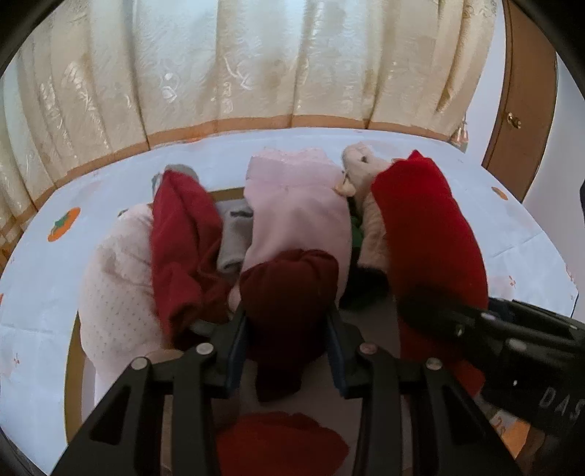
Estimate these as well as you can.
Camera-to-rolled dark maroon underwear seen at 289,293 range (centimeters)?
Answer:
10.8
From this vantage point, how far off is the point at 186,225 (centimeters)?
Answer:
14.9
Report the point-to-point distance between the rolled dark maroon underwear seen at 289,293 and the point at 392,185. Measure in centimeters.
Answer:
7.9
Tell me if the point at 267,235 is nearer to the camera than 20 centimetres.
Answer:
yes
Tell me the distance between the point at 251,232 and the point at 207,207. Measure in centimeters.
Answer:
4.7
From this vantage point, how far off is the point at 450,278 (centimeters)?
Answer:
8.6
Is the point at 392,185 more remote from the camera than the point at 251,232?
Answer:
no
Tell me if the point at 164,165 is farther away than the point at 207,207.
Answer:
yes
